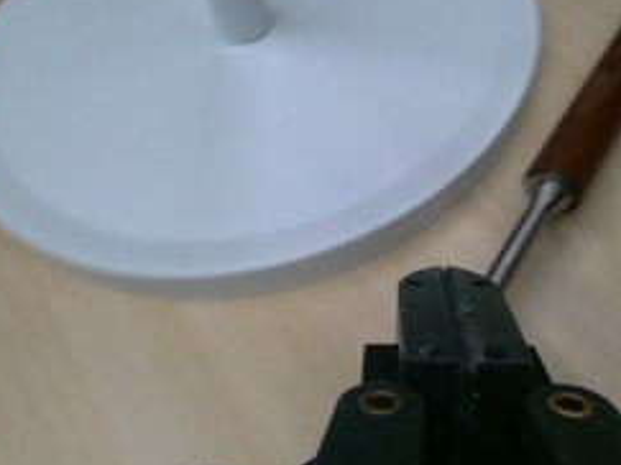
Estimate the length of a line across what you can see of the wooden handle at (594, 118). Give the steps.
Actual span ≈ 1.6 cm
Edge pixels: (570, 104), (616, 131)
Span in the image = sqrt((616 - 570)^2 + (131 - 104)^2) = 53 px
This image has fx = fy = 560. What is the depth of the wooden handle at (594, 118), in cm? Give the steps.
Depth = focal length * actual span / span in the image = 560 * 1.6 / 53 = 16.9 cm
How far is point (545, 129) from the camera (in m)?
0.180
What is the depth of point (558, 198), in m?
0.152
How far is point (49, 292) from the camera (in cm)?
16.6
